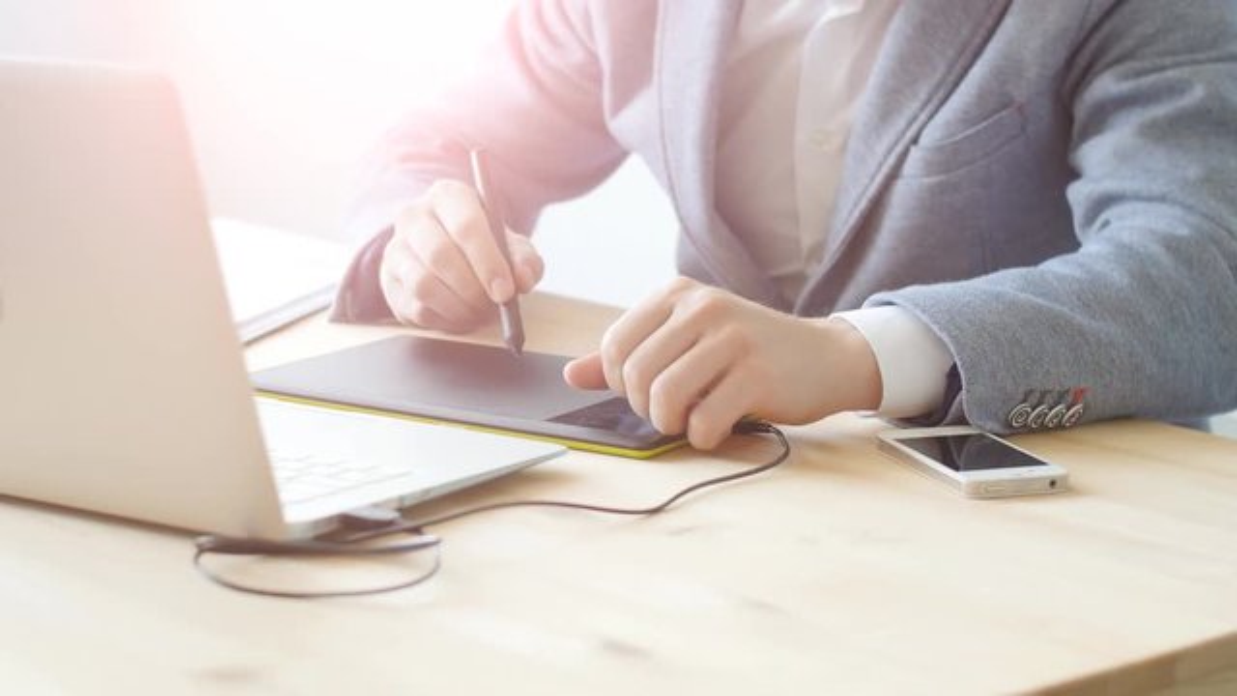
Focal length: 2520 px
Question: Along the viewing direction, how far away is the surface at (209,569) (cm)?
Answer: approximately 124.6 centimetres

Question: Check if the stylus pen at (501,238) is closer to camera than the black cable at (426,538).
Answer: no

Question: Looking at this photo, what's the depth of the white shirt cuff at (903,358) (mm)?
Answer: approximately 1524 millimetres

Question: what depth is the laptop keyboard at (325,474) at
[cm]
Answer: approximately 134.9 centimetres

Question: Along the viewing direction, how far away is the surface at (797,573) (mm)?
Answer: approximately 1267 millimetres

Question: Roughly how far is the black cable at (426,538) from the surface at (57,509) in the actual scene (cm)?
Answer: approximately 20.4 centimetres

